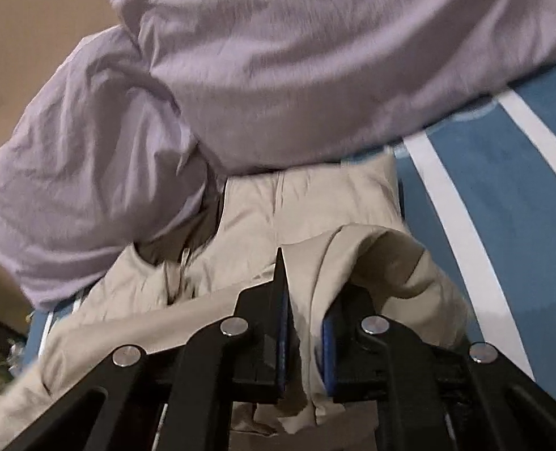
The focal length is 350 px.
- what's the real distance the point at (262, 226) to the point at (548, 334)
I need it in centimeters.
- roughly 31.4 centimeters
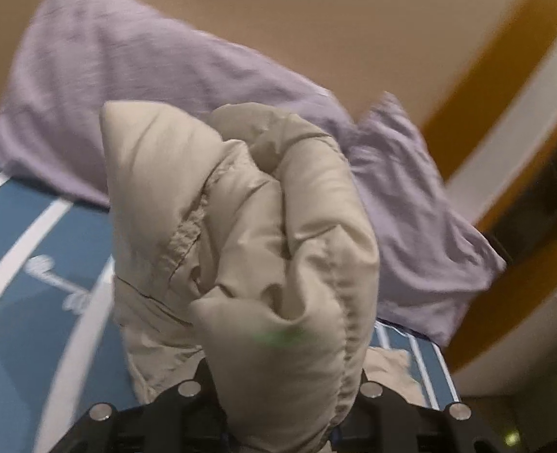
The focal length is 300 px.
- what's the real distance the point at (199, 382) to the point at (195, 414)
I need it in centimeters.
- roughly 1.1 centimeters
